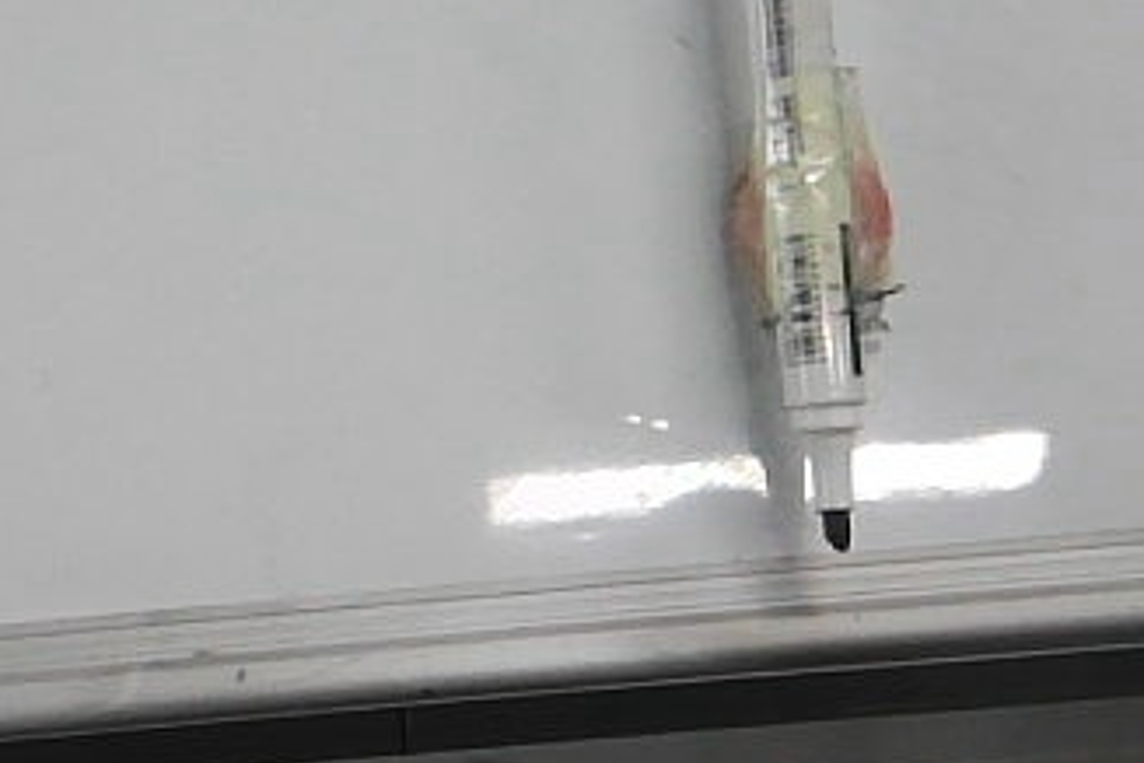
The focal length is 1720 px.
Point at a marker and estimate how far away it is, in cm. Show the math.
Location: (802, 145)
Edge pixels: (761, 181), (852, 175)
Size in pixels = √((852 − 761)² + (181 − 175)²) = 91 px
Real size ≈ 1.6 cm
Depth = focal length × real size / size in pixels = 1720 × 1.6 / 91 = 30.2 cm
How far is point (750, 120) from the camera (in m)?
0.335
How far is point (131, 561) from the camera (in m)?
0.319
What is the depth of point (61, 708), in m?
0.311
